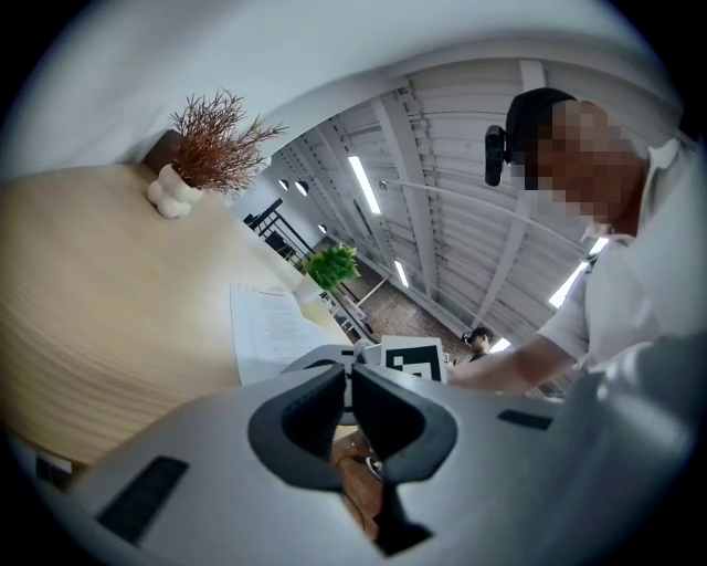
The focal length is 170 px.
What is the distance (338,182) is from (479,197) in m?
3.822

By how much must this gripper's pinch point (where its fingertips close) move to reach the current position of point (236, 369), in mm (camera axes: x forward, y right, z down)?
(57, -151, 55)

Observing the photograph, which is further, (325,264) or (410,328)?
(410,328)

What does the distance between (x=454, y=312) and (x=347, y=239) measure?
3.855m

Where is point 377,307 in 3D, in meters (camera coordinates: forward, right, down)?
(4.669, 0.679, 0.738)

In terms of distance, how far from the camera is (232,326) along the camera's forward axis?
0.218 metres

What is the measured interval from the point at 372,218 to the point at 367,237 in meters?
0.739

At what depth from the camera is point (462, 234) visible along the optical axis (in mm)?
2552

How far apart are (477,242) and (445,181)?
3.720 ft

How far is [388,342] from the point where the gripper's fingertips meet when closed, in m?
0.069

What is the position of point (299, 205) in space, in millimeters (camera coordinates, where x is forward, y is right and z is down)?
(4856, -1687, -2434)

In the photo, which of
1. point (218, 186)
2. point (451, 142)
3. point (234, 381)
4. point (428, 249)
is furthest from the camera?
point (428, 249)

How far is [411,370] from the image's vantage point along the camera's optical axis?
14.2 centimetres

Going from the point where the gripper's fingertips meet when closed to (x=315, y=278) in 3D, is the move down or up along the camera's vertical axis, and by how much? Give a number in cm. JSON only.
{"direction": "up", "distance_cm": 6.9}

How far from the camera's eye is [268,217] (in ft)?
13.111

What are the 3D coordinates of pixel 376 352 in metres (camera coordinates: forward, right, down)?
(0.169, 0.024, 0.075)

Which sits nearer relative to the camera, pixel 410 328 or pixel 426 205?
pixel 426 205

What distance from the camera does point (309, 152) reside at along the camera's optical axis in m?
4.158

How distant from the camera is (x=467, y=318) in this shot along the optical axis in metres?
3.869

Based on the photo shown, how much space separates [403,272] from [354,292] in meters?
1.536

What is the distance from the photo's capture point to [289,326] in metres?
0.317

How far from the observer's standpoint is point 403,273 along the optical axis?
464.0 cm

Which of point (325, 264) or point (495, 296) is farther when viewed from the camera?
point (495, 296)

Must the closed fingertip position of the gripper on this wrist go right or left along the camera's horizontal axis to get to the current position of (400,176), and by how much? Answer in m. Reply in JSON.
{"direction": "right", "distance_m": 0.692}

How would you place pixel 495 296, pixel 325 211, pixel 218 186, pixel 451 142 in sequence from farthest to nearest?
pixel 325 211, pixel 495 296, pixel 451 142, pixel 218 186

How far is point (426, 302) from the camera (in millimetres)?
4586

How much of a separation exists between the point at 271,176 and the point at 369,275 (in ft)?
14.440
